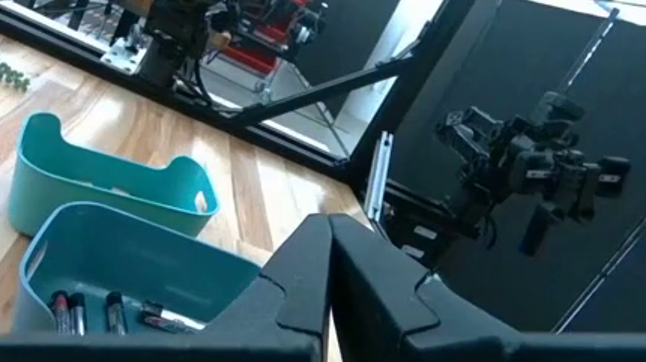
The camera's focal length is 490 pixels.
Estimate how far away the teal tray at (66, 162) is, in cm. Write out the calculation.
Actual size ≈ 14.9 cm
Edge pixels: (14, 174), (206, 174)
Size in the image = 206 - 14 = 192 px
Depth = focal length · actual size / size in the image = 490 · 14.9 / 192 = 38.0 cm
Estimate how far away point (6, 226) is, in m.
0.350
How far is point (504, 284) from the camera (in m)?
2.175
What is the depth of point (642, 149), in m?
1.918
